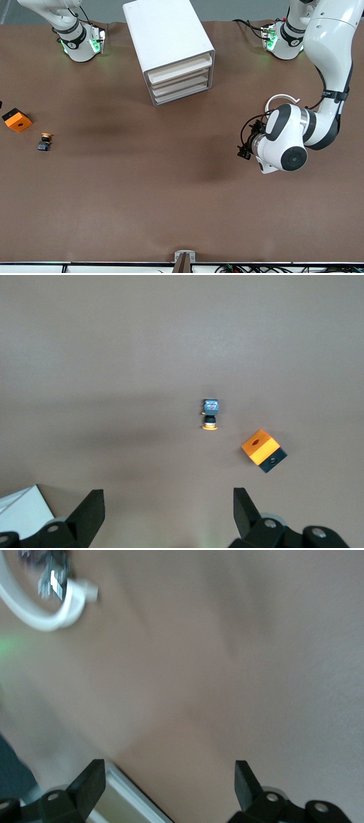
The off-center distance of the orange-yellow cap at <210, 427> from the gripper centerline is 8.3cm right.
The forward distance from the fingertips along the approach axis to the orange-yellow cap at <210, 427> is 40.1cm.
